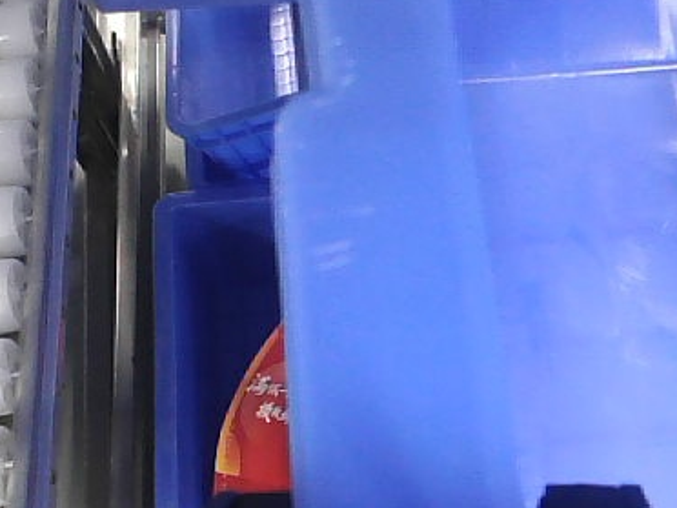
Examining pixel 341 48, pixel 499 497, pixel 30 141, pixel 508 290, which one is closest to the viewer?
pixel 499 497

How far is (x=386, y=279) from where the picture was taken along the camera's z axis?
0.100 m

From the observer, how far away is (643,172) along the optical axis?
28.8 centimetres

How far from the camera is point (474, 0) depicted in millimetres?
271

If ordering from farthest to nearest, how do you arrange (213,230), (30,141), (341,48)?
(213,230) > (30,141) > (341,48)

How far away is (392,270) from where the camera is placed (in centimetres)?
10.0

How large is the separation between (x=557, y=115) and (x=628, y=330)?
7.5 centimetres

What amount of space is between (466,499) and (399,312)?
2.2 cm

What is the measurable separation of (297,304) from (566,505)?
36 mm

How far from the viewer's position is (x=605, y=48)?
29.1 cm

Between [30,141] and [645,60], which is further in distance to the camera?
[30,141]

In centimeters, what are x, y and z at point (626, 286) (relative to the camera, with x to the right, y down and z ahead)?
(9.0, 1.0, 27.7)

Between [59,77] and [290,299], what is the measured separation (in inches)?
16.95

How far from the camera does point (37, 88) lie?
19.11 inches

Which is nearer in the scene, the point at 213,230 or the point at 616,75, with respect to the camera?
the point at 616,75

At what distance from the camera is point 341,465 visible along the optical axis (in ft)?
0.299

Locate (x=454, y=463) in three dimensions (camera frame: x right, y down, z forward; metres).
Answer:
(0.012, 0.021, 0.090)

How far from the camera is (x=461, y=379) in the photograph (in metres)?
0.094

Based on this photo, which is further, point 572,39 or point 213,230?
point 213,230

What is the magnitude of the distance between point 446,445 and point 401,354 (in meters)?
0.011

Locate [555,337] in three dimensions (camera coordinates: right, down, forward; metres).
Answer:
(0.067, 0.026, 0.274)

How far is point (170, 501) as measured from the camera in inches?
27.96
